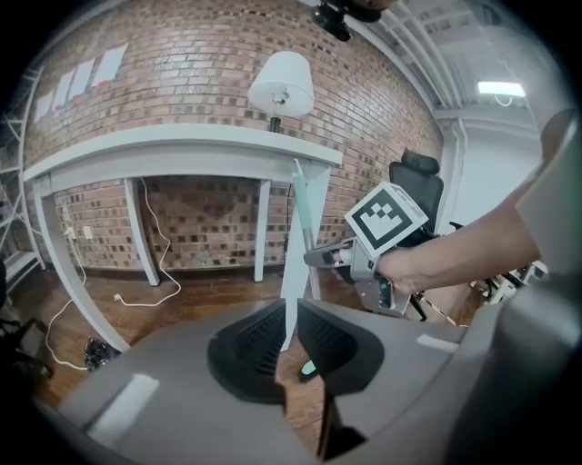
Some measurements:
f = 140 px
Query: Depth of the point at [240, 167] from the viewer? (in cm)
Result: 21 centimetres
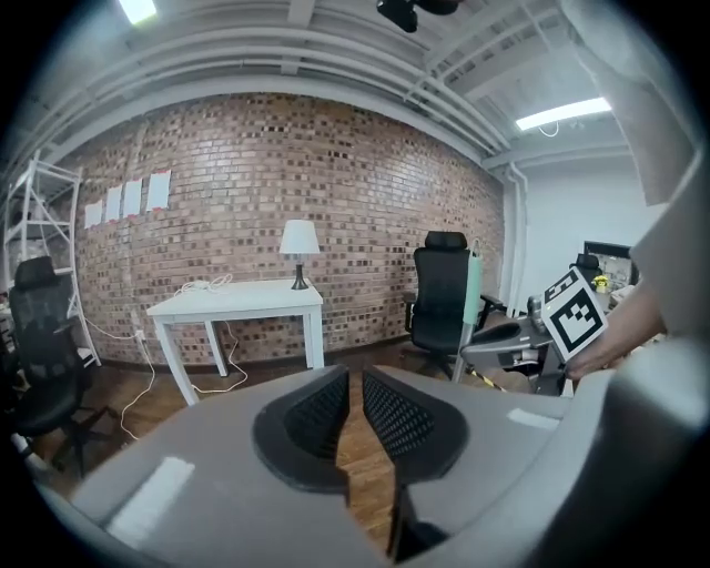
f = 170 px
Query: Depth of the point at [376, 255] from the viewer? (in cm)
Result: 145 centimetres
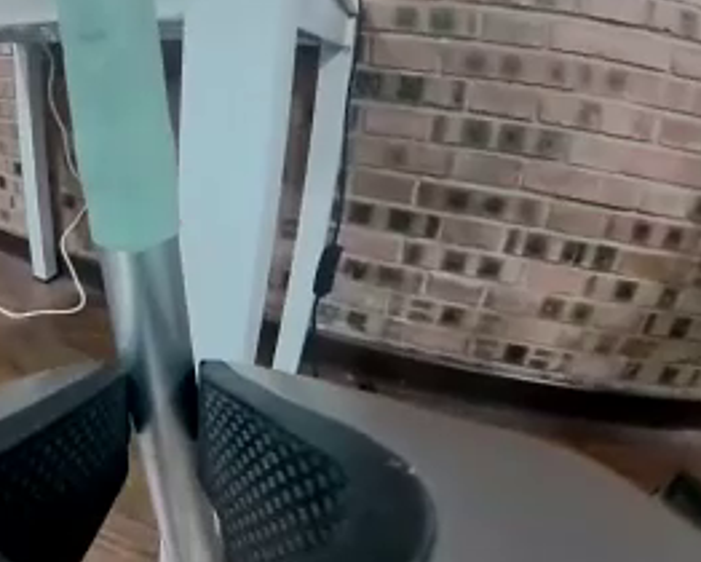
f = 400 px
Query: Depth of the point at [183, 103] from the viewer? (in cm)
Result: 18 centimetres
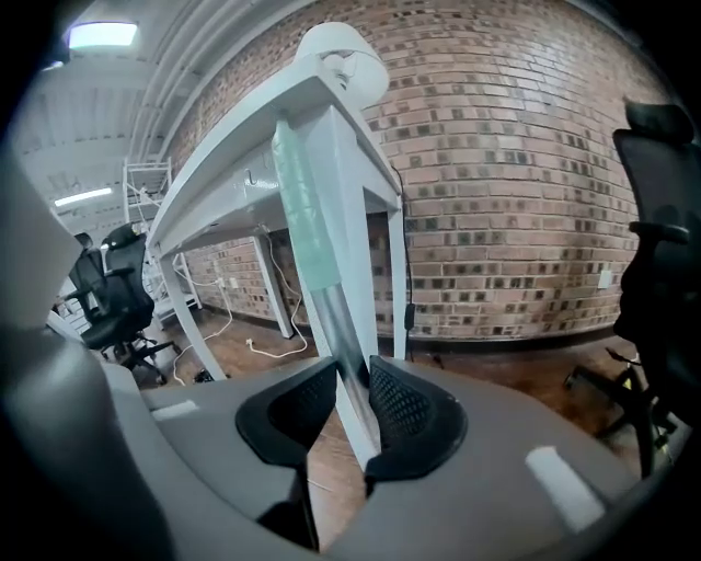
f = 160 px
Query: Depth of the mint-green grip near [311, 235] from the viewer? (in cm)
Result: 9 centimetres
